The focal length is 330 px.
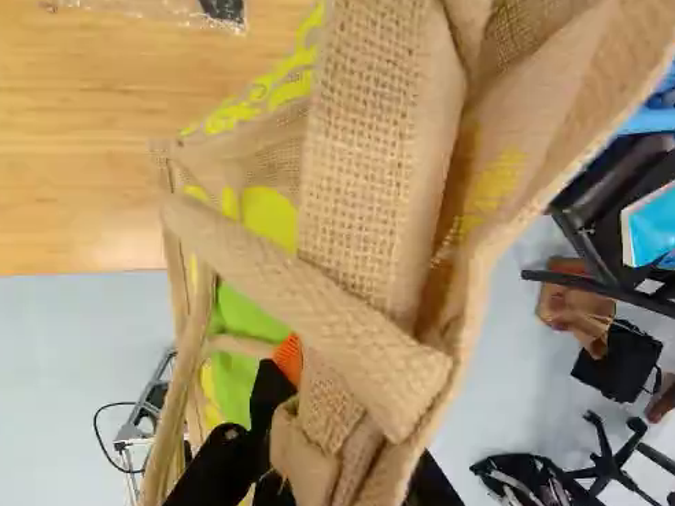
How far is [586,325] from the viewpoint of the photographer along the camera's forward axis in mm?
1336

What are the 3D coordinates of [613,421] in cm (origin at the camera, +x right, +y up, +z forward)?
(154.5, -94.5, 182.4)

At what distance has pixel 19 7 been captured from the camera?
0.402 m

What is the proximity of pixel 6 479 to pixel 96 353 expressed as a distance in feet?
2.199

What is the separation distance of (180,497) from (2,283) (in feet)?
4.530

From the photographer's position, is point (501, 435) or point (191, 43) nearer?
point (191, 43)

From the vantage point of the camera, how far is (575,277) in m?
1.266

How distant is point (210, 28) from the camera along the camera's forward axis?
462mm

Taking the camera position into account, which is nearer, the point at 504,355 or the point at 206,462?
the point at 206,462

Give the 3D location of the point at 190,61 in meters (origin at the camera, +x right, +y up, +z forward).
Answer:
(-0.201, 0.258, 0.462)

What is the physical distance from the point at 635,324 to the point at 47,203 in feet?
7.737

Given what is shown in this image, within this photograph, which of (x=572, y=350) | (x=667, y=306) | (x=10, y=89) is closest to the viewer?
(x=10, y=89)

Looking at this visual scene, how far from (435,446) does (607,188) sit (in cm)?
128.0

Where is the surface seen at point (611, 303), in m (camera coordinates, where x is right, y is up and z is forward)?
(1.016, -0.194, 1.276)

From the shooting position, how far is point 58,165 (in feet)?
1.419

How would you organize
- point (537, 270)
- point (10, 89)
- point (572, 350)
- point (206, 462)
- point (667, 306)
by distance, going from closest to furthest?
point (206, 462) < point (10, 89) < point (667, 306) < point (537, 270) < point (572, 350)

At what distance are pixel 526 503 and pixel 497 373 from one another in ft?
1.905

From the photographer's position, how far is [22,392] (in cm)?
104.1

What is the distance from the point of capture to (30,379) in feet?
3.422

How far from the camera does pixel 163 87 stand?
0.457 metres

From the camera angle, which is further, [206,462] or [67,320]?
[67,320]

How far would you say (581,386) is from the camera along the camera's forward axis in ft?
5.615

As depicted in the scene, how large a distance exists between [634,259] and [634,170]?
0.815ft
